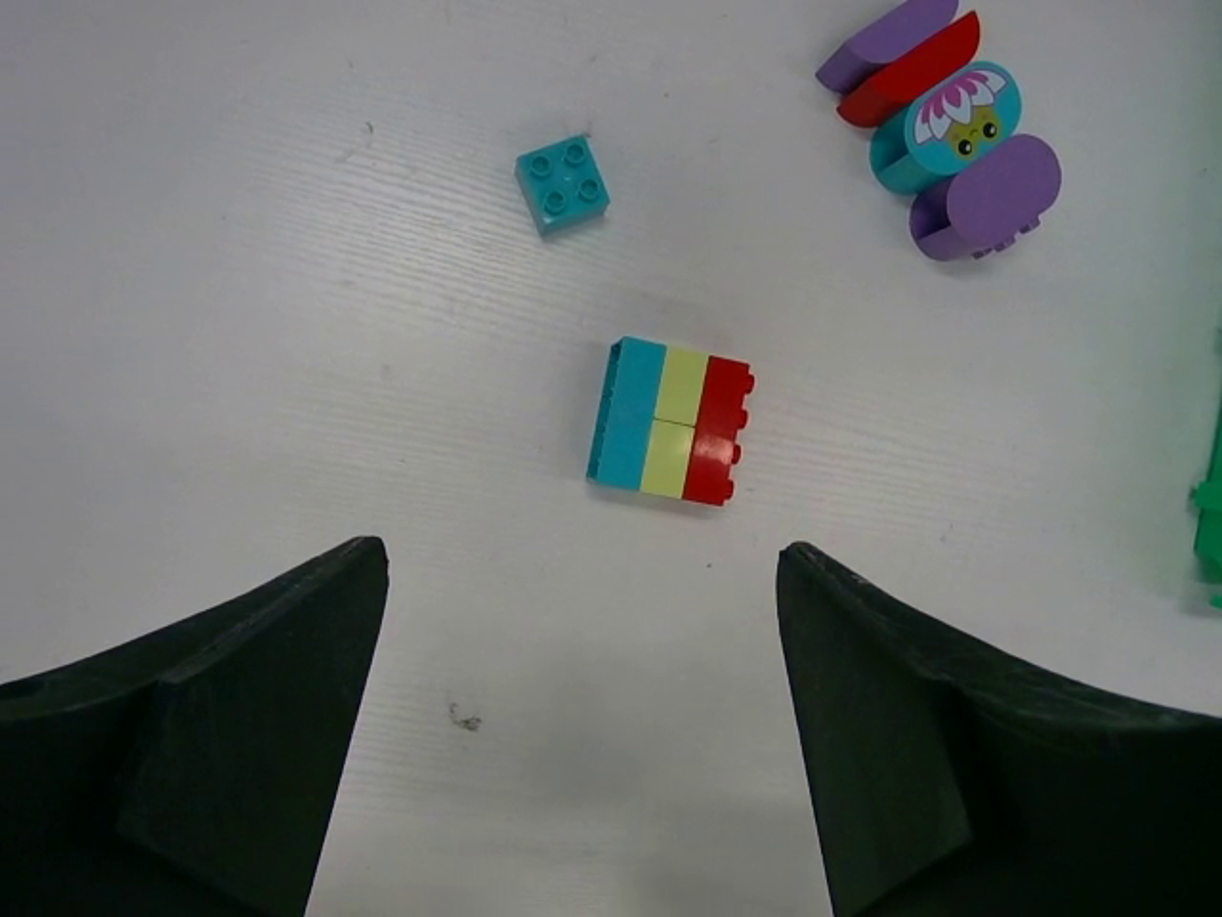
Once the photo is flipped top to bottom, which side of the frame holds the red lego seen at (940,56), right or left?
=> Right.
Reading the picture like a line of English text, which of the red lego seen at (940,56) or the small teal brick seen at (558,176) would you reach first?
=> The small teal brick.
